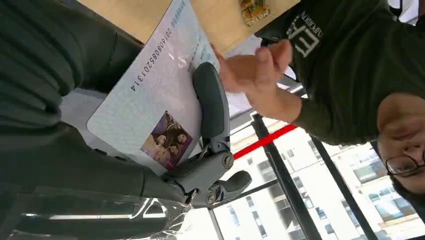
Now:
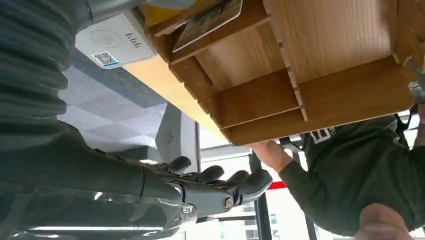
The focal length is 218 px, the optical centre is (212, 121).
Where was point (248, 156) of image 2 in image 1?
[252, 124]
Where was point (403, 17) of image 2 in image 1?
out of view
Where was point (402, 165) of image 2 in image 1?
[410, 42]
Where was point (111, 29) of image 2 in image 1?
out of view
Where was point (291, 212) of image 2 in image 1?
[310, 166]
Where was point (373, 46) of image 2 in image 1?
out of view
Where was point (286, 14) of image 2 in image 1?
out of view
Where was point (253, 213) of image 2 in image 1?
[274, 177]
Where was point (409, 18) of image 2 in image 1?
out of view
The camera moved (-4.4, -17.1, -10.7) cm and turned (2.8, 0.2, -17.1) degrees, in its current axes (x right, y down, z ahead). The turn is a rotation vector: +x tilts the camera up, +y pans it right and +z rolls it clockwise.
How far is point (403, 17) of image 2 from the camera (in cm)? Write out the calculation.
Same point in image 1: out of view, so can't triangulate
Depth by eye ≈ 18.4 cm
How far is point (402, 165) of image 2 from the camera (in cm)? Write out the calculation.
Same point in image 1: (410, 42)
Lens distortion: small
With the camera's turn undone = (410, 42) rotated by (-2.8, -0.2, 17.1) degrees = (419, 114)
Disparity in y = 114 - 165 = -51 px
Pixels from centre = 114 - 121 = -7 px
Depth = (focal length * move down - pixels from centre * move ahead) / disparity = (218 * (-17.1) - (-7) * (-10.7)) / (-51) = (-3727.8 - 74.9) / (-51) = -3802.7 / (-51) = 74.6 cm
